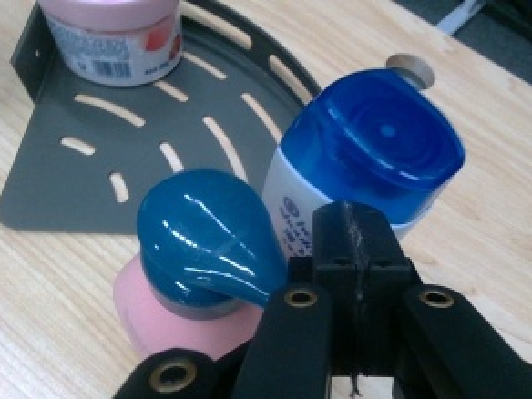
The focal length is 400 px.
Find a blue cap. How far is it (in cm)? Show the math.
Position in the image: (372, 144)
Endpoints: (321, 94), (429, 202)
Apparent span = sqrt((429 - 321)^2 + (202 - 94)^2) = 153 px
True span ≈ 4.2 cm
Depth = focal length * true span / apparent span = 400 * 4.2 / 153 = 11.0 cm
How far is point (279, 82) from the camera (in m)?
0.327
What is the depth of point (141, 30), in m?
0.265
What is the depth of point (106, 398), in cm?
20.5
